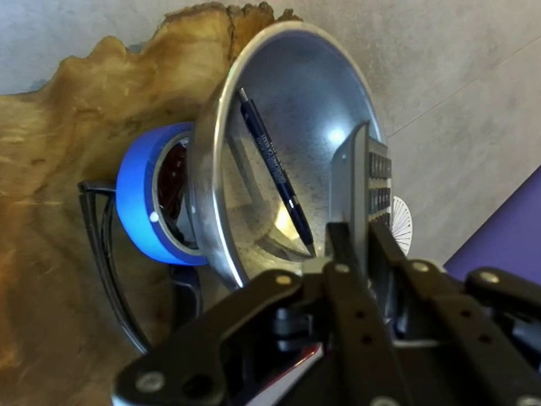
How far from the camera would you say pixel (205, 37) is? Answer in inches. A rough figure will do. 11 in
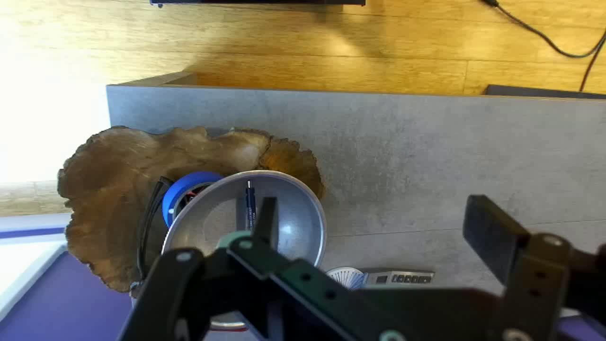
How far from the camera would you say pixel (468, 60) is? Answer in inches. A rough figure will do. 49 in
